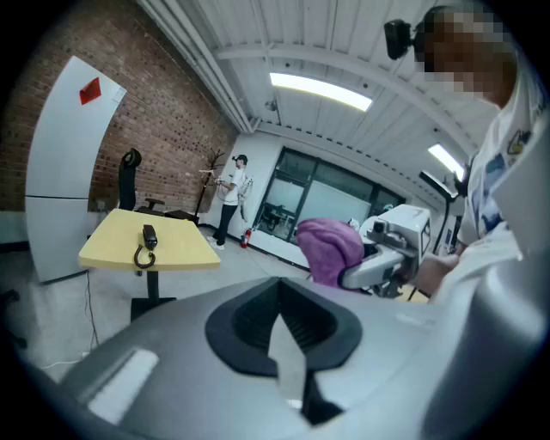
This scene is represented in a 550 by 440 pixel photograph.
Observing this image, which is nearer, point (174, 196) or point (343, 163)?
point (174, 196)

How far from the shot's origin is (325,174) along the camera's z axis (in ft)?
9.516

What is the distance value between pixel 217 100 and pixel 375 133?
2766 mm

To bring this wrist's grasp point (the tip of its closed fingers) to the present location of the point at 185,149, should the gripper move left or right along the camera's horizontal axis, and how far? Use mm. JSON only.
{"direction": "left", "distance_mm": 1433}

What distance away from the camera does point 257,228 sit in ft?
9.713

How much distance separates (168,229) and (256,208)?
7.329ft

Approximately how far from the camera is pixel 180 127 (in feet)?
4.540

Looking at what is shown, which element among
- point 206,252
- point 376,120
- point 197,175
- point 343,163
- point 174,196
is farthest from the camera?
point 343,163

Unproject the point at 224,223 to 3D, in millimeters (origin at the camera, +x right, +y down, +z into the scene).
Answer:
(-932, 141, 2229)

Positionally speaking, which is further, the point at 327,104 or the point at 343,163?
the point at 343,163

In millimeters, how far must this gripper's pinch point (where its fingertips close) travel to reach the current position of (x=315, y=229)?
72

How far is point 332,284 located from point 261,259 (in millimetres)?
2572

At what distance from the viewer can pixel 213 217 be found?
2951 millimetres

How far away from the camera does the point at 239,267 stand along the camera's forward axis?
193.3cm

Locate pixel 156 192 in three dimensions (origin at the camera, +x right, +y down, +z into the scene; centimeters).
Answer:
(-172.6, -33.4, 145.7)

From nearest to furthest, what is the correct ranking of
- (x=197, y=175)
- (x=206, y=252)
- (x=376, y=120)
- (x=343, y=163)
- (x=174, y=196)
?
(x=206, y=252), (x=376, y=120), (x=174, y=196), (x=197, y=175), (x=343, y=163)

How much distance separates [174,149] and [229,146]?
143.6cm

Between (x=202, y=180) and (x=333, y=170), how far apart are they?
2936 millimetres

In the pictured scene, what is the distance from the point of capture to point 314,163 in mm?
2897

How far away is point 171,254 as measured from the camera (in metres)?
0.440

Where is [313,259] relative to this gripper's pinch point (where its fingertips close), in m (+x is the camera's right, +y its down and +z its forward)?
(0.036, 0.000, 0.038)

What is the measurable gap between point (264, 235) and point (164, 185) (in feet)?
7.133

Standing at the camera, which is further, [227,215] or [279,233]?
[279,233]

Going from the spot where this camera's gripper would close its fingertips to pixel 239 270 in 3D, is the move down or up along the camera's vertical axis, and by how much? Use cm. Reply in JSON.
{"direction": "down", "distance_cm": 80.1}

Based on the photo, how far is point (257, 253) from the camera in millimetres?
2770

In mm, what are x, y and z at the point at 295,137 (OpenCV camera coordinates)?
(398, -1667, 2494)

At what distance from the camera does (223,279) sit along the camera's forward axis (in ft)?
4.909
